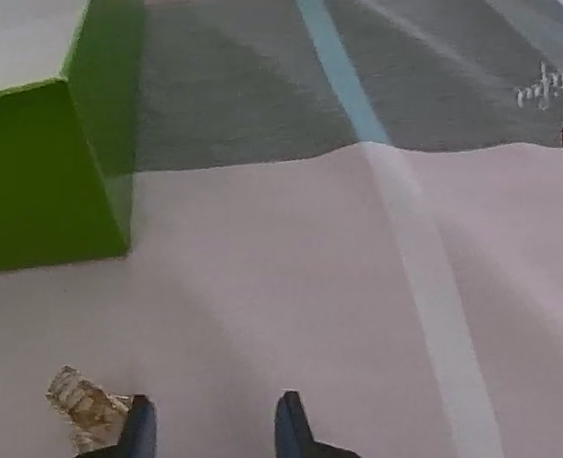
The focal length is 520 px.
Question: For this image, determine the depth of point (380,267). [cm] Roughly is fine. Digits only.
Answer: 17

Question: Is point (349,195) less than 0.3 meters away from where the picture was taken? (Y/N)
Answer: Y.

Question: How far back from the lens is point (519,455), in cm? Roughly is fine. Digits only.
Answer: 13

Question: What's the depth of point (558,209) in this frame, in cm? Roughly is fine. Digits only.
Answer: 19

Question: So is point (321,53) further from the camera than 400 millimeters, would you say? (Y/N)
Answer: N.

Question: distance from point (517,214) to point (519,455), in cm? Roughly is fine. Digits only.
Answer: 9

